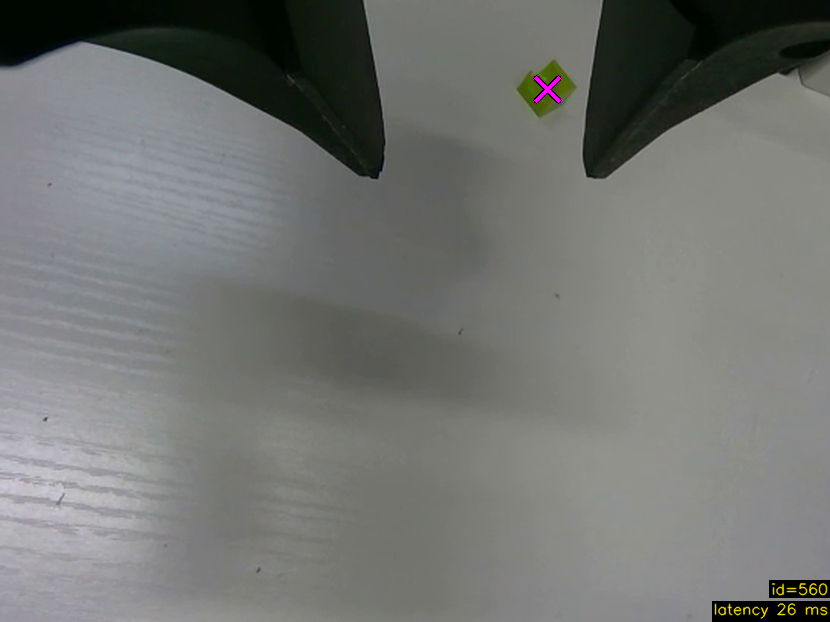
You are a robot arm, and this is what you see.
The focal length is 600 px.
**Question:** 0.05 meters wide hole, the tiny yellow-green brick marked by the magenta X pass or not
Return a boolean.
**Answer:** True

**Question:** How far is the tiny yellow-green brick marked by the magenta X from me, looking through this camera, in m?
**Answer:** That's 0.246 meters.

